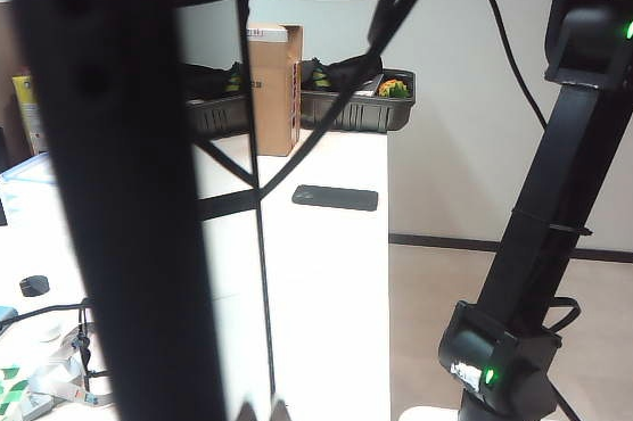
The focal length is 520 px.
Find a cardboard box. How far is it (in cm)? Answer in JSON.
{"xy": [274, 44], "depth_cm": 116.3}
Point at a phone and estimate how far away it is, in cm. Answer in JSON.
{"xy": [320, 196], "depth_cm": 100.4}
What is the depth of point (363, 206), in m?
0.97
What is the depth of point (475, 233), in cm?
227.8
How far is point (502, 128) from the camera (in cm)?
206.1
